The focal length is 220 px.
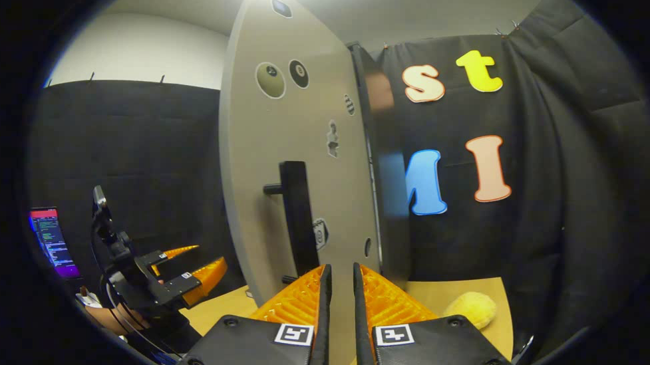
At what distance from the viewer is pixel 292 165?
14.4 cm

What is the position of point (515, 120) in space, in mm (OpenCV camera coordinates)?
(809, -304, 598)

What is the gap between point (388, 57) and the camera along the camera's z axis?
950 millimetres

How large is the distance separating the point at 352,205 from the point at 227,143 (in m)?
0.23

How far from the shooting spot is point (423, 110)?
2.751 ft

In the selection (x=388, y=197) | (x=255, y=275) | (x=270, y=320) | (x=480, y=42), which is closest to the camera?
(x=270, y=320)

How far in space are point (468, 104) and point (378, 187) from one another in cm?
72.1

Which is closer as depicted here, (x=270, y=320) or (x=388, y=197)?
(x=270, y=320)

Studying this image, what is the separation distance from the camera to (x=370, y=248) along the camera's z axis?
388 millimetres

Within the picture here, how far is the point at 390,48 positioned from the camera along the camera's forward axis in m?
0.95

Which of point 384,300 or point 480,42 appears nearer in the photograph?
point 384,300

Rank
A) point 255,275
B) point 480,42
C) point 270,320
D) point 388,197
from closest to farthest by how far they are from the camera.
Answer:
point 270,320, point 255,275, point 388,197, point 480,42

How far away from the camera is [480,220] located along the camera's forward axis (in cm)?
70.0

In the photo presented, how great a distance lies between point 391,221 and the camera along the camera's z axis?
492 millimetres

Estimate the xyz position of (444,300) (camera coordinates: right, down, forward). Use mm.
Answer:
(427, 500, 581)

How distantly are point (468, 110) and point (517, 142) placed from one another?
276mm

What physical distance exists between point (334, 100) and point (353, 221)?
219 mm

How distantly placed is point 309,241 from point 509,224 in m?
0.92

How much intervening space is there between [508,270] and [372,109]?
3.166 feet

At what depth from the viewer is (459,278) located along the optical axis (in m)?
0.73

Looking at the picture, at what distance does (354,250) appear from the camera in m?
0.31

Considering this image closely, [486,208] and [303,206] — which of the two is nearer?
[303,206]

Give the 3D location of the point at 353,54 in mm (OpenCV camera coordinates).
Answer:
(66, -373, 450)
